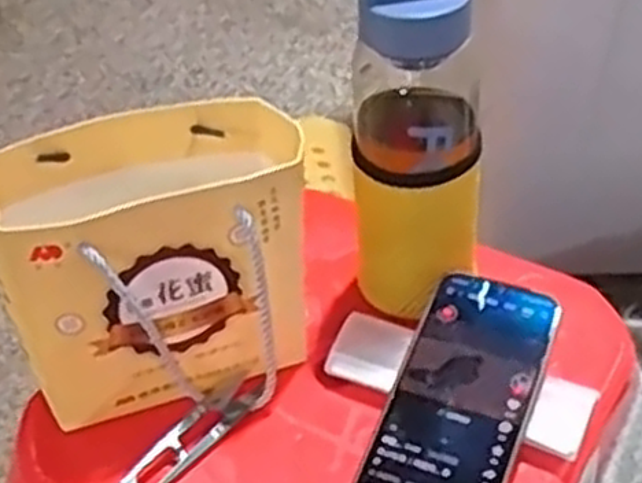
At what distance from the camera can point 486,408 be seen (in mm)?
509

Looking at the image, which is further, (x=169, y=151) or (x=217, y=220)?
(x=169, y=151)

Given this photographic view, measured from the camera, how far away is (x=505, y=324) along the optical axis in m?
0.54

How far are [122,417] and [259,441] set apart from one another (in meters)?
0.08

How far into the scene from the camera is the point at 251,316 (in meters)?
0.53

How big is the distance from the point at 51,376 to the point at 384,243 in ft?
0.68

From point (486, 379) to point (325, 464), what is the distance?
101 mm

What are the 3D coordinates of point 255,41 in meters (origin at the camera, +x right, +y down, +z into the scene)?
(-0.120, -0.368, 1.767)

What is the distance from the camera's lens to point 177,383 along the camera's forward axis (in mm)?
547

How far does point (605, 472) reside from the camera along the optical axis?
1.869 ft

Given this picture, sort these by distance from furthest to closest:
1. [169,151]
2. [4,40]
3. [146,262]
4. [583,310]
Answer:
[4,40] → [583,310] → [169,151] → [146,262]

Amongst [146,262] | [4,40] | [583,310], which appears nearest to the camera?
[146,262]

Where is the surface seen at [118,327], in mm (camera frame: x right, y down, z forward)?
(-106, 45, 501)

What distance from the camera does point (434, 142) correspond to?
0.51 meters

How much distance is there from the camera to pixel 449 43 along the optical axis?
0.49 metres

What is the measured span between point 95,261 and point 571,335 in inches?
11.38

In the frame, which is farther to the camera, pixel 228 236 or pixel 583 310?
pixel 583 310

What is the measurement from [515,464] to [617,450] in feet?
0.36

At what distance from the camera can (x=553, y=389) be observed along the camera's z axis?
52.1cm

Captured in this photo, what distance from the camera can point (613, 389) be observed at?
56.3cm

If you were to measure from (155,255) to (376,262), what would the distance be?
0.16m

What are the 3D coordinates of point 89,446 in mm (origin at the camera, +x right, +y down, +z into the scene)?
(-130, 116, 536)

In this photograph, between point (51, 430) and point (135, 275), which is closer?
point (135, 275)
